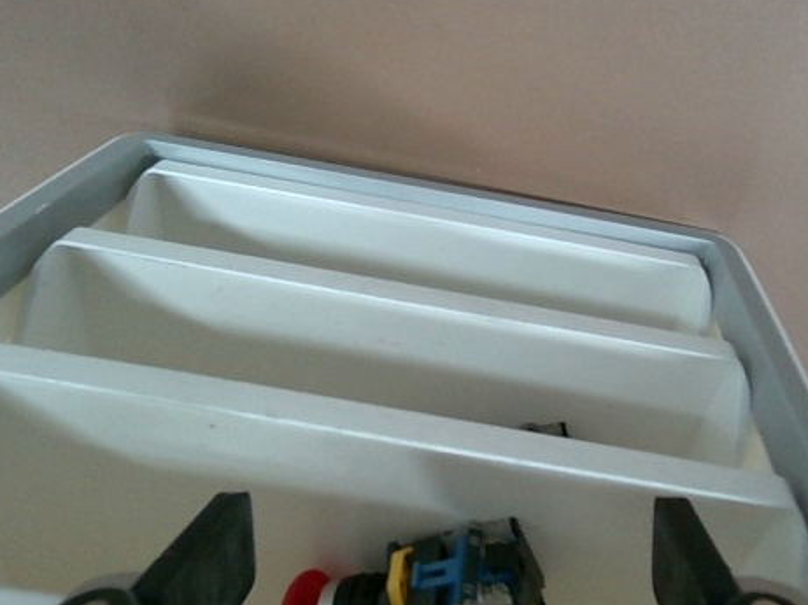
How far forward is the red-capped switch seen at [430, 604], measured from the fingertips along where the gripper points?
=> 2 centimeters or so.
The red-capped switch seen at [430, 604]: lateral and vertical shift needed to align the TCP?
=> Jog 1 centimeter left and 3 centimeters down.
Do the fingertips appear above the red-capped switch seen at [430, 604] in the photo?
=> Yes.
